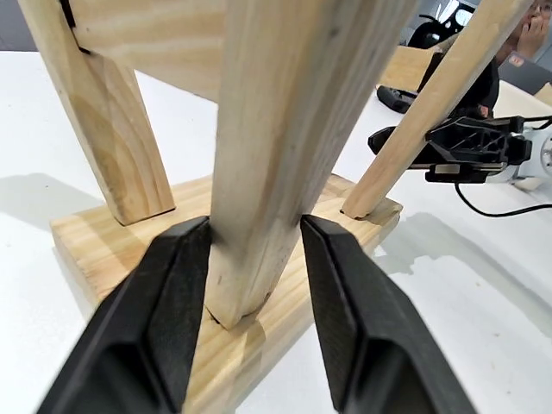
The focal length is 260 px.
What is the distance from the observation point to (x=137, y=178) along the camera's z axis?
0.168 metres

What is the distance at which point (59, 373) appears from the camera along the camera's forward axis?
56 mm

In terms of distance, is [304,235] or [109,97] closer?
[304,235]

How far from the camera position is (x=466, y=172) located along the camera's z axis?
0.247 meters

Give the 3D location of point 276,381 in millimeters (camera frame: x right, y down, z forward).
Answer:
(1, 105, 167)

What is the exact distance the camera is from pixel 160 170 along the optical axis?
0.581 feet

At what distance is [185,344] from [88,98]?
13.3 cm

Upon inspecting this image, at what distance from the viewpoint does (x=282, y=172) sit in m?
0.074

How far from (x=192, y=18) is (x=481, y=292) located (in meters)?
0.364

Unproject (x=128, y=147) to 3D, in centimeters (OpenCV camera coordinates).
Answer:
(-8.7, -4.2, 15.6)

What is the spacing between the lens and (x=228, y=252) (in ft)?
0.330

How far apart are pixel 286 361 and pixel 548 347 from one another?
28.4 centimetres

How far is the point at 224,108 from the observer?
0.244ft

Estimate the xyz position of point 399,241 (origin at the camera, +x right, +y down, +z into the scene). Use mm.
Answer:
(155, 28, 323)

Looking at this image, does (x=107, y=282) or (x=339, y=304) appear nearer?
(x=339, y=304)

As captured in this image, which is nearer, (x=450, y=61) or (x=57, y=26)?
(x=57, y=26)

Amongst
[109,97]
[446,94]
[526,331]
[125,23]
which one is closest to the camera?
[125,23]

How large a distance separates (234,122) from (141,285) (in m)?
0.051

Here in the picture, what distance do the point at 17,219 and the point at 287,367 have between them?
0.238 m

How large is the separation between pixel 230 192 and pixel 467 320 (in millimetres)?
285

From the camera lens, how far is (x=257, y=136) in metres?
0.070

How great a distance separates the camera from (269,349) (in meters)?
0.152

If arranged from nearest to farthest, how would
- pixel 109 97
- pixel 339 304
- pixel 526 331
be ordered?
pixel 339 304 < pixel 109 97 < pixel 526 331
